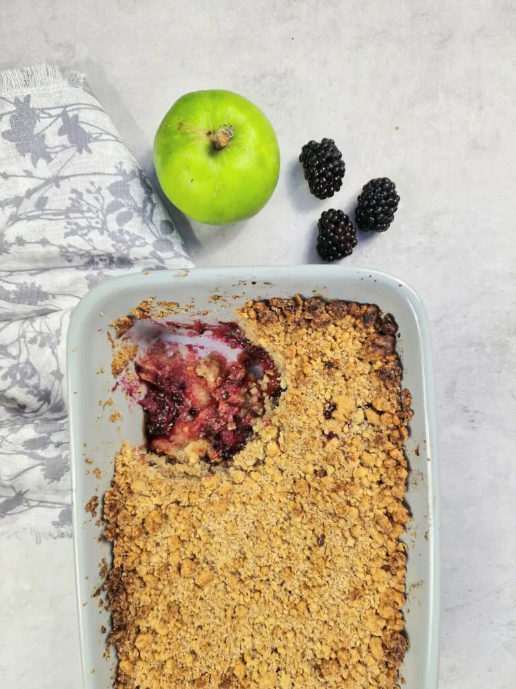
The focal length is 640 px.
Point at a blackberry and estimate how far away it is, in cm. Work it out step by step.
Pixel: (322, 167)
Edges: (317, 141), (327, 197)
Size in pixels = sqrt((327 - 317)^2 + (197 - 141)^2) = 57 px
Physical size ≈ 3.3 cm
Distance from the camera = focal length * physical size / size in pixels = 640 * 3.3 / 57 = 37.1 cm
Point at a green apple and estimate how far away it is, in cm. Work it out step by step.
Pixel: (216, 157)
Edges: (193, 92), (239, 219)
Size in pixels = sqrt((239 - 193)^2 + (219 - 92)^2) = 135 px
Physical size ≈ 7.1 cm
Distance from the camera = focal length * physical size / size in pixels = 640 * 7.1 / 135 = 33.7 cm
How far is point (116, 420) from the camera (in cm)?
34.6
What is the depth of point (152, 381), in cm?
36.9
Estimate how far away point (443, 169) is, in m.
0.391
